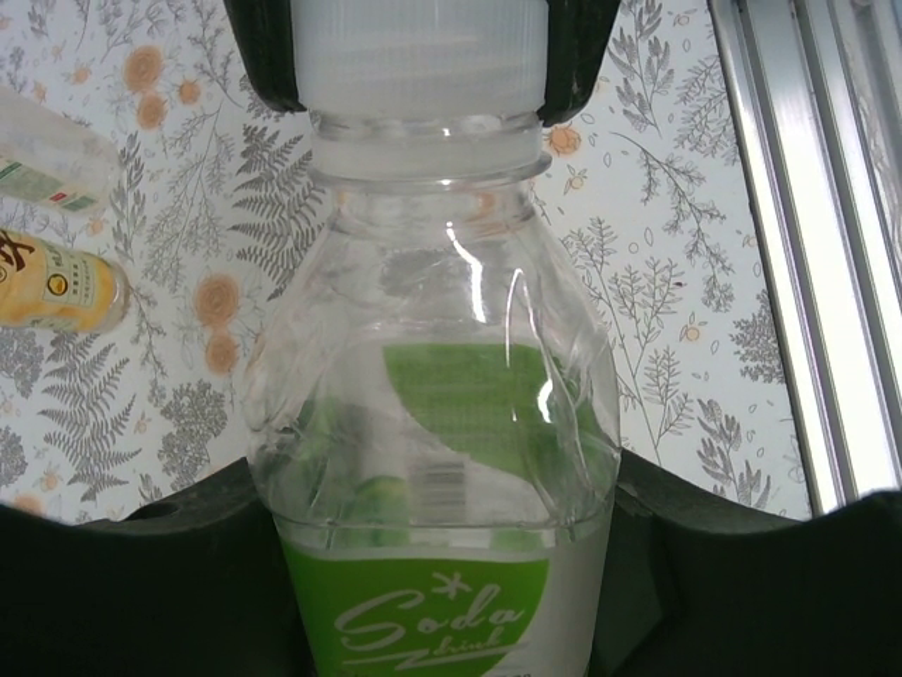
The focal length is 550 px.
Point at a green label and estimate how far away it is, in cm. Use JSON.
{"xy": [381, 617], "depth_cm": 7.7}
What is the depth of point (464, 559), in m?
0.073
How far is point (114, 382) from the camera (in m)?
0.439
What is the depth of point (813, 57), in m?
0.322
